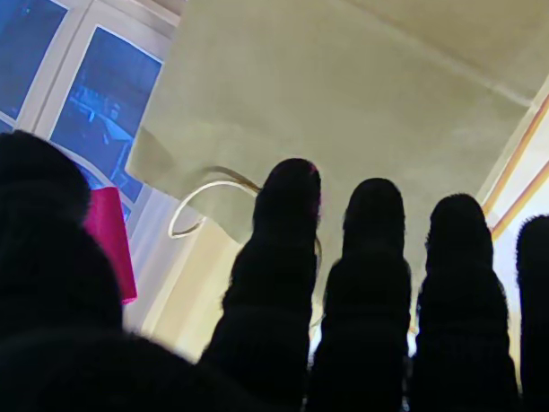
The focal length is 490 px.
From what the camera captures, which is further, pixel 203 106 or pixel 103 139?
pixel 103 139

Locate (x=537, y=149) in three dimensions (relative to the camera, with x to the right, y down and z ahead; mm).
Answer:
(333, -71, 581)

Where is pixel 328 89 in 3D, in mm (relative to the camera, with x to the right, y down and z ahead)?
(30, -62, 258)

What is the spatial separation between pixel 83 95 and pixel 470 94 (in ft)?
2.672

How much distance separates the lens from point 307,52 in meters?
0.263

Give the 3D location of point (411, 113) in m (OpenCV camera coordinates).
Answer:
(0.069, -0.046, 0.238)

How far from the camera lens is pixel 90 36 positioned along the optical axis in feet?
2.928

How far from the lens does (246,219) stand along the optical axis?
11.61 inches

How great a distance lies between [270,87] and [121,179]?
0.662 m

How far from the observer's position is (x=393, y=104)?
0.242 m

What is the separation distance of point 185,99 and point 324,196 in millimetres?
113

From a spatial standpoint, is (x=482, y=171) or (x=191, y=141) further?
(x=191, y=141)

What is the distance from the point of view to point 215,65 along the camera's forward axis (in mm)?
296

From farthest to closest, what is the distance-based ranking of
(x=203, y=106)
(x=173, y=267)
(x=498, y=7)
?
(x=173, y=267)
(x=203, y=106)
(x=498, y=7)

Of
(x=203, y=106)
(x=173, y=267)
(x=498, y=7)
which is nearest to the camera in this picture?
(x=498, y=7)

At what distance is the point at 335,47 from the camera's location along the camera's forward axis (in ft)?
0.835

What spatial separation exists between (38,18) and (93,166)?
300 millimetres

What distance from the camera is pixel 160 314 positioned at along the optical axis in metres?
0.836

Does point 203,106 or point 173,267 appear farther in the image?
point 173,267

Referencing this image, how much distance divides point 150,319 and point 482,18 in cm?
74.4

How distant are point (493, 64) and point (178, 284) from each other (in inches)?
26.82

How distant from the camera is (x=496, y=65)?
0.217 m

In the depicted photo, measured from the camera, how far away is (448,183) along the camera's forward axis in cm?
23.2
